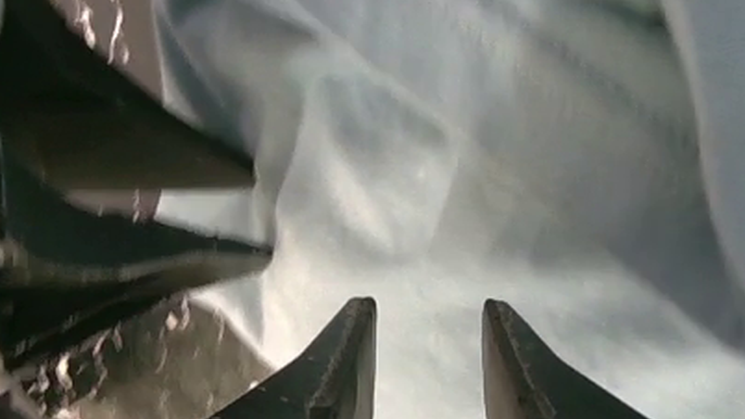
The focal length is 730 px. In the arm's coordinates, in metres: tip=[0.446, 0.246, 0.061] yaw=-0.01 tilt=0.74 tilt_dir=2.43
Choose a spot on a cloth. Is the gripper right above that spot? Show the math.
Cloth: at (623, 52)
Spot straight below the gripper: (490, 266)
Error right in the image: about 0.026 m
Error up in the image: about 0.051 m
Image right, in the arm's axes = (cos(yaw), sin(yaw)) = (cos(-0.01), sin(-0.01)) = (1.000, -0.010)
Image up, in the arm's axes = (-sin(yaw), cos(yaw)) = (0.010, 1.000)
Move = error right * image right + error up * image up = 0.026 * (1.000, -0.010) + 0.051 * (0.010, 1.000) = (0.027, 0.051) m
New position = tip + move = (0.446, 0.246) + (0.027, 0.051) = (0.473, 0.297) m
Length of the move = sqrt(0.027^2 + 0.051^2) = 0.058 m
Lined up (within 0.02 m)? 0.058 >= 0.02, so no
